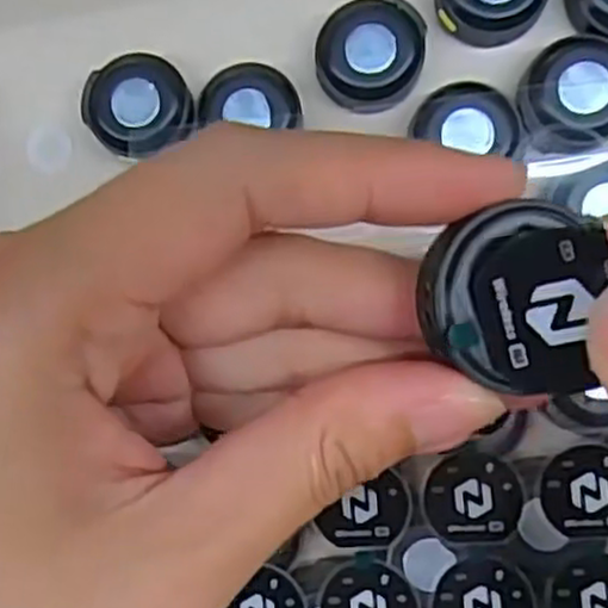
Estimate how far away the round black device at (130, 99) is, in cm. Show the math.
Opposite edges: (80, 106), (194, 107)
True span ≈ 3.2 cm
Span in pixels = √((194 − 80)² + (107 − 106)²) = 114 px
Focal length ≈ 850 px
Distance from the camera = focal length × true span ÷ span in pixels = 850 × 3.2 ÷ 114 = 23.9 cm
